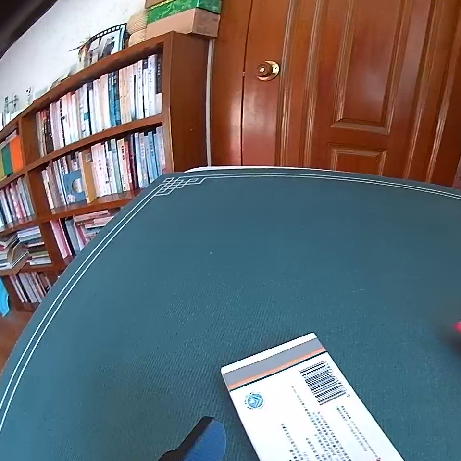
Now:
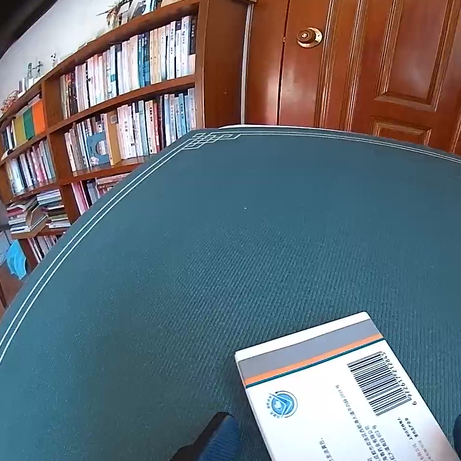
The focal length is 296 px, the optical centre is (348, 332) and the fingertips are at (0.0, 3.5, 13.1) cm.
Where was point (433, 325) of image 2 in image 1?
[366, 336]
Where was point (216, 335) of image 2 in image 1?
[200, 357]
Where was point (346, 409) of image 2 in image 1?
[299, 402]
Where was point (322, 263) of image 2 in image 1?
[278, 292]
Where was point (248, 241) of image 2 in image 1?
[217, 280]
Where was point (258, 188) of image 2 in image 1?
[221, 233]
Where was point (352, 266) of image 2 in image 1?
[301, 293]
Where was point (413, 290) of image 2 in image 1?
[350, 309]
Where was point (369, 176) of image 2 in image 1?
[313, 213]
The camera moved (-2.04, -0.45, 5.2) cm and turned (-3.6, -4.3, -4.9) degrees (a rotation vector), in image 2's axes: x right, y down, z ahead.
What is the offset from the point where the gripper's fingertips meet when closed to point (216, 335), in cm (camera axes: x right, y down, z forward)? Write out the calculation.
In image 1: (200, 357)
Lens distortion: too large to triangulate
Depth ~ 14.4 cm
Right of the camera ~ -6.9 cm
Down from the camera ~ 0.2 cm
Offset = (right, down, depth) - fingertips = (-6.9, 0.2, 14.4) - (0.0, 3.5, 13.1) = (-6.9, -3.3, 1.3) cm
Would the fingertips close on that exact spot? no
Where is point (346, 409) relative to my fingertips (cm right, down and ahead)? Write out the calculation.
In image 1: (299, 402)
Lens distortion: too large to triangulate
Depth ~ 10.9 cm
Right of the camera = (x - centre x) * depth / focal length = (346 - 348) * 10.9 / 296 = -0.1 cm
Down from the camera = (y - centre y) * depth / focal length = (409 - 332) * 10.9 / 296 = 2.8 cm
Offset = (right, down, depth) - fingertips = (-0.1, 2.8, 10.9) - (0.0, 3.5, 13.1) = (-0.1, -0.7, -2.2) cm
Would the fingertips close on that exact spot? maybe
